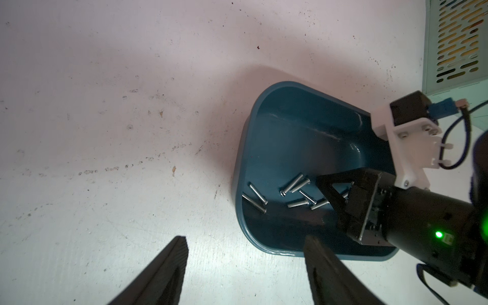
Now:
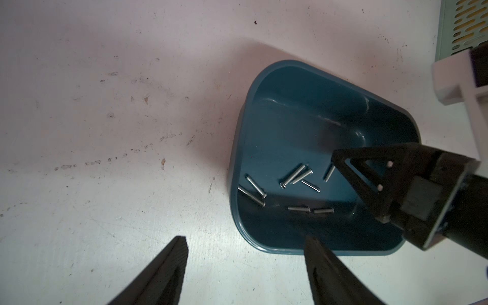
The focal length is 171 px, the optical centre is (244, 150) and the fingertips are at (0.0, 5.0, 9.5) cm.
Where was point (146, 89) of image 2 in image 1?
[161, 104]
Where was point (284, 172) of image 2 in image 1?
[284, 180]
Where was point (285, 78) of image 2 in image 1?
[285, 96]
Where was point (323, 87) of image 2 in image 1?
[319, 104]
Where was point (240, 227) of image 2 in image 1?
[244, 228]
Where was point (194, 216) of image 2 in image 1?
[200, 220]
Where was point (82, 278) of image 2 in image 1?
[96, 277]
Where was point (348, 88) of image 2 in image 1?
[342, 105]
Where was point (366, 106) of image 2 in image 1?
[359, 121]
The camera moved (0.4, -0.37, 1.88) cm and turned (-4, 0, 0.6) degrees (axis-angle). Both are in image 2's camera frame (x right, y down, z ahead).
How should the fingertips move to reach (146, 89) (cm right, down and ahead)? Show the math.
In image 1: (161, 104)
Lens distortion: small
With the camera's turn undone = (161, 104) rotated by (4, 0, -0.6) degrees = (159, 92)
Parallax in x = 159 - 146 = 13 px
Pixels from centre = 159 - 244 = -85 px
Depth = (focal length * move right - pixels from centre * move ahead) / parallax = (171 * 0.4 - (-85) * 1.88) / 13 = (68.4 - (-159.8)) / 13 = 228.2 / 13 = 17.6 cm
Right of the camera: about -10.2 cm
Down from the camera: about -5.8 cm
From the fingertips = (right, down, depth) - fingertips = (-10.2, -5.8, 17.6) - (0.0, 5.0, 9.5) = (-10.2, -10.8, 8.1) cm
Between the fingers? no
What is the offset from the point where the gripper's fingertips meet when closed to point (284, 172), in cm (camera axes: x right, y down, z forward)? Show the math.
In image 1: (284, 180)
Lens distortion: small
With the camera's turn undone = (284, 180) rotated by (4, 0, -0.6) degrees = (284, 167)
Parallax in y = 167 - 172 = -5 px, too small to triangulate
Depth: about 22.5 cm
Right of the camera: about 5.3 cm
Down from the camera: about 2.7 cm
From the fingertips = (right, down, depth) - fingertips = (5.3, 2.7, 22.5) - (0.0, 5.0, 9.5) = (5.3, -2.3, 13.0) cm
Between the fingers? no
